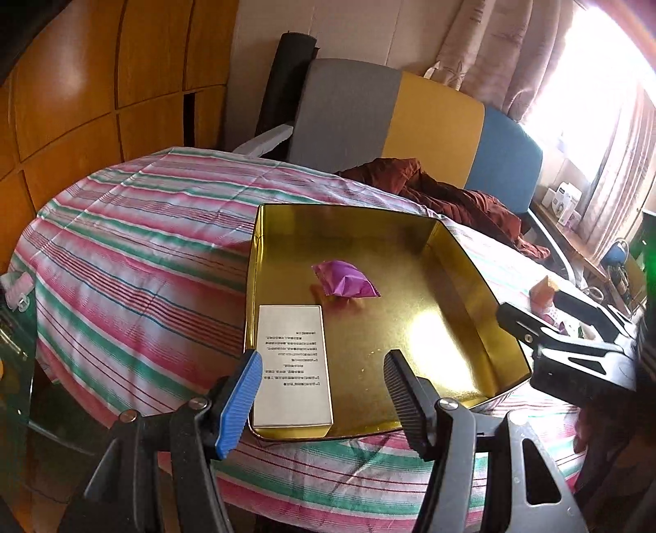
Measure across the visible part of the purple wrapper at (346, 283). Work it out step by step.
Physical size ≈ 3.9 cm
Endpoints: (346, 262), (346, 297)
Size in pixels = 297 - 262 = 35 px
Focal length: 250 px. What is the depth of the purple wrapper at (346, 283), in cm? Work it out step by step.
Distance from the camera = focal length · physical size / size in pixels = 250 · 3.9 / 35 = 27.9 cm
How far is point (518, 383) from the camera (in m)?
0.19
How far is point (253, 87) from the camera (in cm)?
101.6
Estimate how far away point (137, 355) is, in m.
0.20
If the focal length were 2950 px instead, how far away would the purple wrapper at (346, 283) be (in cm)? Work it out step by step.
Distance from the camera = focal length · physical size / size in pixels = 2950 · 3.9 / 35 = 328.7 cm
